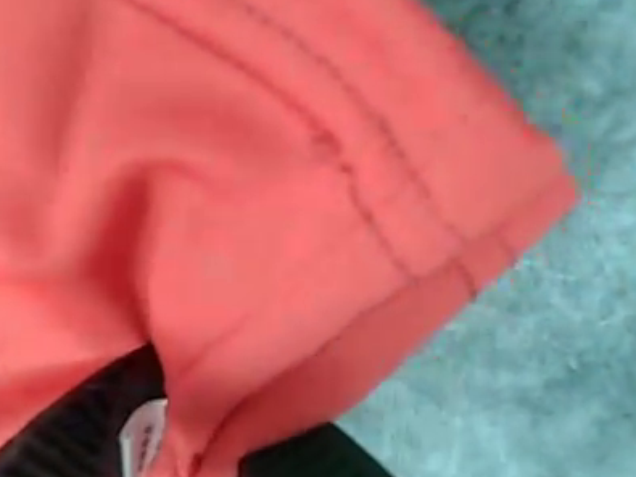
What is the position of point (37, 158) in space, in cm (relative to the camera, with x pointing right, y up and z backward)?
(-4.2, 1.2, -10.8)

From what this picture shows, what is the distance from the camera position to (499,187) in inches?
4.28

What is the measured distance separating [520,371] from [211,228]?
0.206 feet

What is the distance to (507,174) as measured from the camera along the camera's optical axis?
10.8 cm

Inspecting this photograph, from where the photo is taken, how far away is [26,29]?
10.1 cm

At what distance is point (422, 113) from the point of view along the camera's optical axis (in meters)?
0.11

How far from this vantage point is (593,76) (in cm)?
11.2

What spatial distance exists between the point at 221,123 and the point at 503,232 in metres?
0.04

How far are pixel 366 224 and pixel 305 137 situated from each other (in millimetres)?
15

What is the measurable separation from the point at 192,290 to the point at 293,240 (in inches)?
0.71

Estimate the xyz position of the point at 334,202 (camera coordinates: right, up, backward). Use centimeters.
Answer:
(0.2, 0.5, -10.8)

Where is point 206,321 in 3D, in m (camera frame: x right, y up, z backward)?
(-0.018, -0.013, -0.114)

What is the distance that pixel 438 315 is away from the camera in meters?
0.11

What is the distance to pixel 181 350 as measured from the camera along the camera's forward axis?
0.385ft

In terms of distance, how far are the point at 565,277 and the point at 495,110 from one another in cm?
3.5

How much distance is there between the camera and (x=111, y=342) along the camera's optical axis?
0.399 feet

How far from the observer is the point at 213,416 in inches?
4.64
